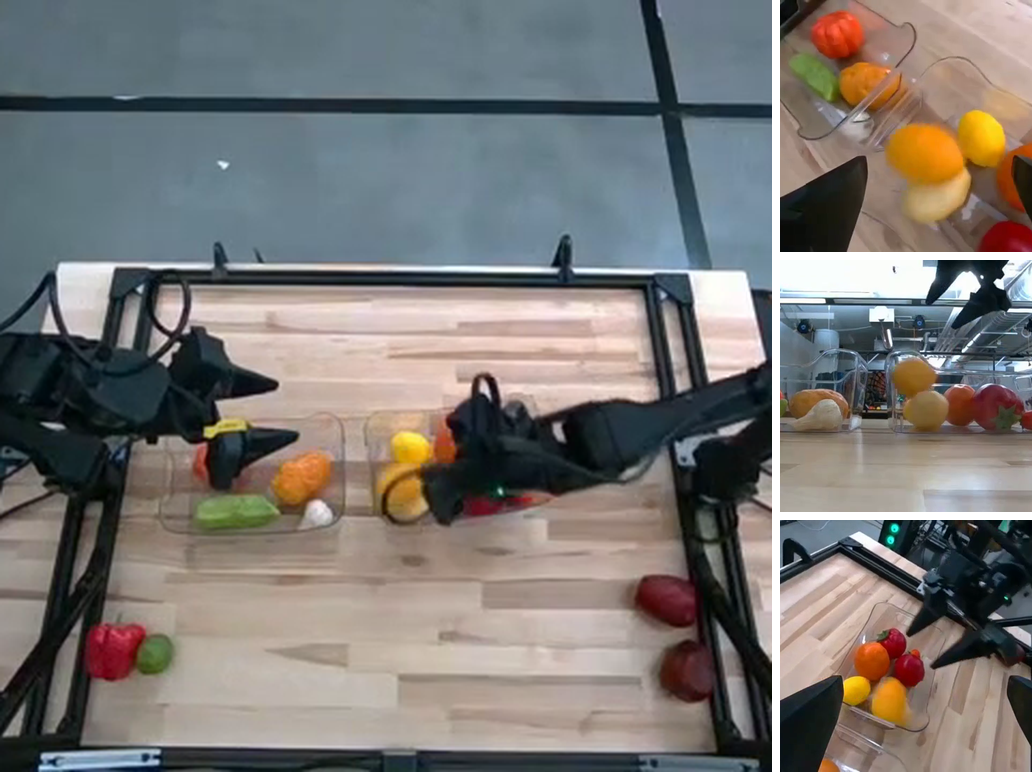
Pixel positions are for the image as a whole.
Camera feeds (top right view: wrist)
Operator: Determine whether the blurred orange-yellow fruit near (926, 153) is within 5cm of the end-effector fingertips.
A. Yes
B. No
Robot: B
